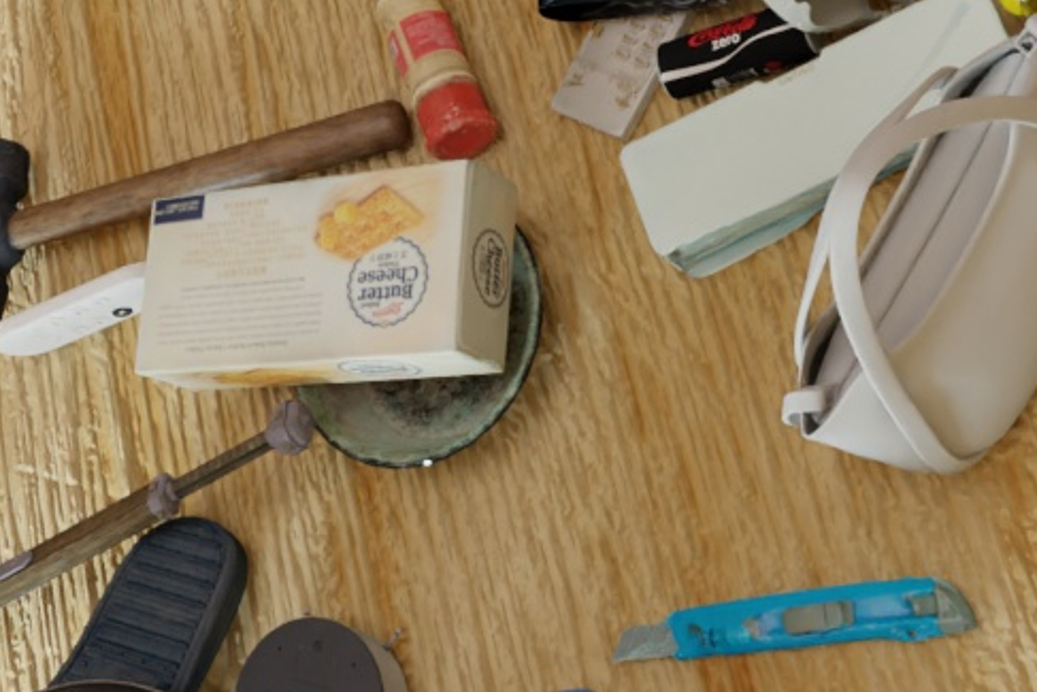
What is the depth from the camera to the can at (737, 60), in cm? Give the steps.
Opposite edges: (658, 76), (808, 33)
Real size across the view ≈ 8.0 cm
Size in pixels = √((808 - 658)² + (76 - 33)²) = 156 px
Focal length ≈ 1950 px
Distance from the camera = focal length · real size / size in pixels = 1950 · 8.0 / 156 = 100.0 cm
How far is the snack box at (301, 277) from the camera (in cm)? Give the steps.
Opposite edges: (143, 284), (512, 267)
Real size across the view ≈ 19.9 cm
Size in pixels = √((512 - 143)² + (284 - 267)²) = 369 px
Distance from the camera = focal length · real size / size in pixels = 1950 · 19.9 / 369 = 105.2 cm
